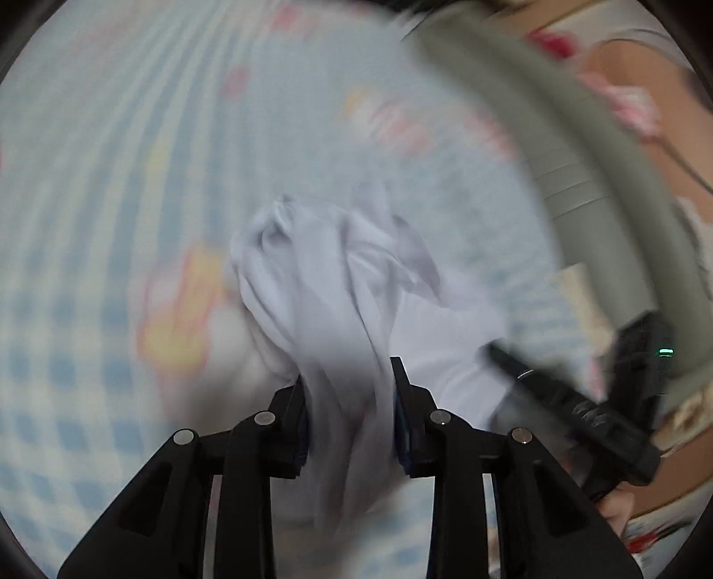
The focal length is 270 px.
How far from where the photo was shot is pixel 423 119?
356mm

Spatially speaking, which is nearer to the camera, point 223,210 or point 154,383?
point 154,383

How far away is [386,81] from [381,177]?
0.26 metres

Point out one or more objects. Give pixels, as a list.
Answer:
- peach-coloured wall (644, 81)
- bed cover (112, 187)

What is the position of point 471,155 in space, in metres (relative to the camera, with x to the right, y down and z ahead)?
(0.200, -0.230, 0.374)

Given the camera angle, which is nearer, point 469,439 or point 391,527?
point 469,439

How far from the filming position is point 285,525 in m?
0.10

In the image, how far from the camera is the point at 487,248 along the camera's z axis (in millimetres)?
280

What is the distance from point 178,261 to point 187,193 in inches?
2.09

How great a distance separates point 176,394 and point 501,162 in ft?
1.91

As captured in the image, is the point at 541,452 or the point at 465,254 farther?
the point at 465,254

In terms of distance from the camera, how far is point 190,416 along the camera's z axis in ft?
0.34

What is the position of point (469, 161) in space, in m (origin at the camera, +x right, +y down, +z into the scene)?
(0.185, -0.208, 0.359)

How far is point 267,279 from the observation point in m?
0.12

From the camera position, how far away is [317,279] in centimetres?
11.7

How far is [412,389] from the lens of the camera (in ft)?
0.31

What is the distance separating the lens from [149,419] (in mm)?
88

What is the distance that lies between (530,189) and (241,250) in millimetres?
579
